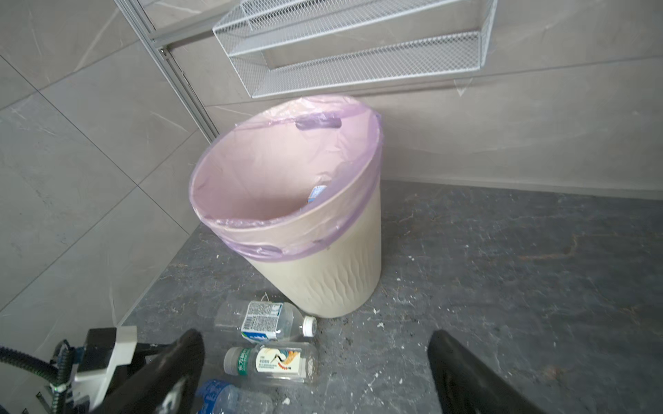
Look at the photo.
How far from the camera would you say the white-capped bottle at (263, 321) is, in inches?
16.4 inches
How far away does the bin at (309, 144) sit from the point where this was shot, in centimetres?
44.3 centimetres
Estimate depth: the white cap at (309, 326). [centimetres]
40.6 centimetres
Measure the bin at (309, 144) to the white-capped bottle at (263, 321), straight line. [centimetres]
31.6 centimetres
